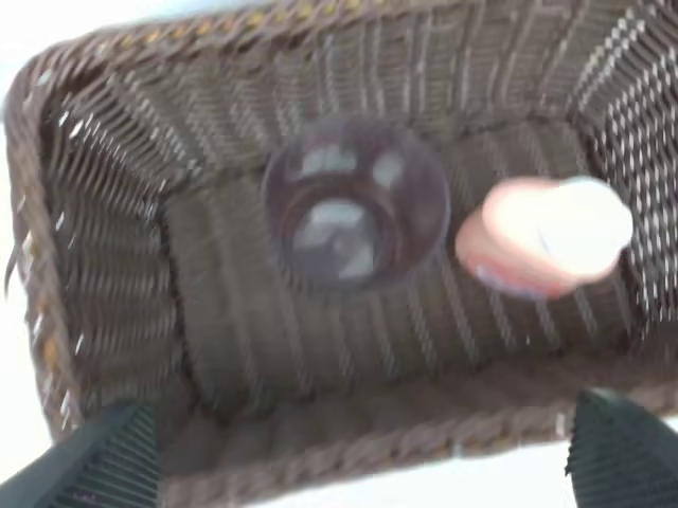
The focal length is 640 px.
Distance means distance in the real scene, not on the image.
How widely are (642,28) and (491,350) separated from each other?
0.544 ft

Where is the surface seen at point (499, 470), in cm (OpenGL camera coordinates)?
(7.9, -10.9, -32.1)

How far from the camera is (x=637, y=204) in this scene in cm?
32.0

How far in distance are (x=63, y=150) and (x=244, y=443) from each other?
146mm

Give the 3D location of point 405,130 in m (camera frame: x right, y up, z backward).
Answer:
(0.036, 0.064, -0.344)

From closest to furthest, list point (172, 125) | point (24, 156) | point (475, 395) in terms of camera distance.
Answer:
1. point (24, 156)
2. point (475, 395)
3. point (172, 125)

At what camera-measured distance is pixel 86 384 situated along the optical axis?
253mm

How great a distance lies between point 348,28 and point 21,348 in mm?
226

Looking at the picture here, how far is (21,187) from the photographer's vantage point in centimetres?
25.6

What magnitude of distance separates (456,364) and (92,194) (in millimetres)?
194

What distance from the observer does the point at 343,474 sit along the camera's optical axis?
23.1 cm

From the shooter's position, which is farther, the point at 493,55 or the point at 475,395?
the point at 493,55

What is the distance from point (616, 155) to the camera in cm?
33.0

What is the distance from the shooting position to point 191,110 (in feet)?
1.005

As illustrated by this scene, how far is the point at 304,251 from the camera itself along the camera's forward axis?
13.11 inches

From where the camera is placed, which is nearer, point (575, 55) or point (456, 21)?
point (456, 21)

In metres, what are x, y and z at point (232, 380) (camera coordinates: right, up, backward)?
(-0.054, -0.066, -0.327)

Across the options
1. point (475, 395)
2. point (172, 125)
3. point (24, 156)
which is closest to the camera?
point (24, 156)

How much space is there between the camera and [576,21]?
0.300 metres

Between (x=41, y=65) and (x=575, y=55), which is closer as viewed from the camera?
(x=41, y=65)

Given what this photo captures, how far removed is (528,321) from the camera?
0.332 metres

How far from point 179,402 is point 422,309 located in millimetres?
129

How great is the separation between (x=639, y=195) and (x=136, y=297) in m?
0.248
